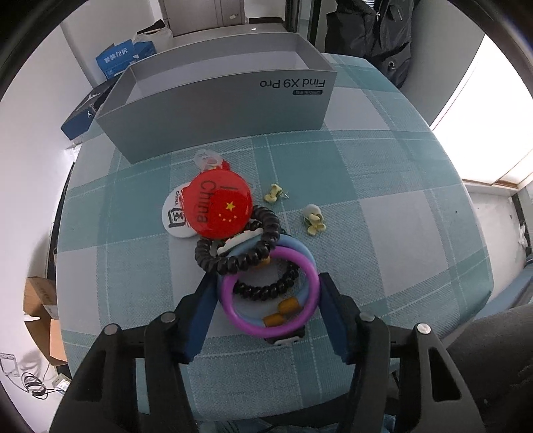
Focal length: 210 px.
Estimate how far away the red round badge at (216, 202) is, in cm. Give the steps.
Actual size ≈ 3.8 cm
Edge pixels: (216, 169), (218, 238)
Size in the image = sqrt((218 - 216)^2 + (238 - 169)^2) = 69 px
Depth = focal length * actual size / size in the image = 210 * 3.8 / 69 = 11.6 cm
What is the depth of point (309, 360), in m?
0.107
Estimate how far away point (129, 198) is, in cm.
14.3
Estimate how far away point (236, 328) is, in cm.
11.4
